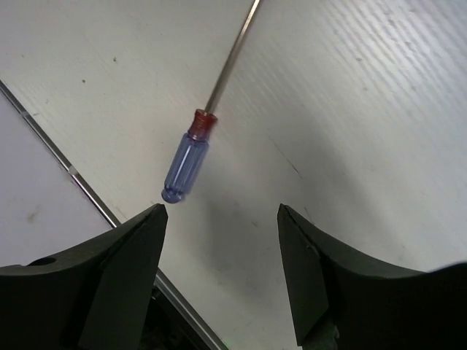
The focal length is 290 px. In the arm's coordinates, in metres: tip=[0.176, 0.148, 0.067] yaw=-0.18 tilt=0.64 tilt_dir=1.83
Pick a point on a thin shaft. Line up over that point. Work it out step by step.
Thin shaft: at (217, 90)
Going straight down, the gripper lands at: (249, 178)
Error right in the picture ~ -0.023 m
Error up in the picture ~ 0.059 m
Picture right, in the arm's axes = (cos(yaw), sin(yaw)) = (cos(-0.18), sin(-0.18)) = (0.984, -0.179)
Picture up, in the arm's axes = (-sin(yaw), cos(yaw)) = (0.179, 0.984)
Move = error right * picture right + error up * picture up = -0.023 * (0.984, -0.179) + 0.059 * (0.179, 0.984) = (-0.012, 0.062) m
New position = tip + move = (0.176, 0.148) + (-0.012, 0.062) = (0.164, 0.210) m
Distance to move = sqrt((-0.012)**2 + 0.062**2) = 0.063 m
Lined up to begin with (within 0.02 m)? 0.063 >= 0.02, so no
